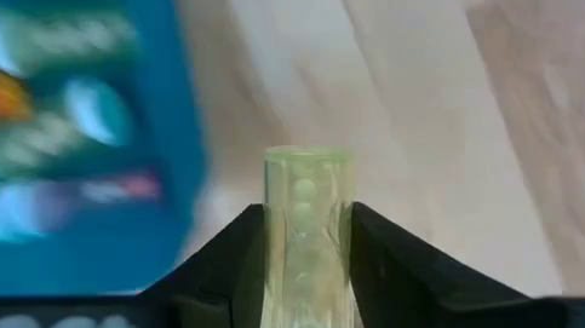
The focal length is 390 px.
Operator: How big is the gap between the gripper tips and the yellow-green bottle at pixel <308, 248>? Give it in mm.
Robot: 9 mm
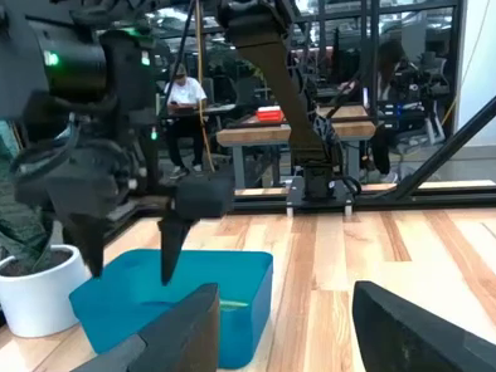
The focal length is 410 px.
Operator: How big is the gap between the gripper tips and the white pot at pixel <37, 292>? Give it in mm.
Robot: 410 mm
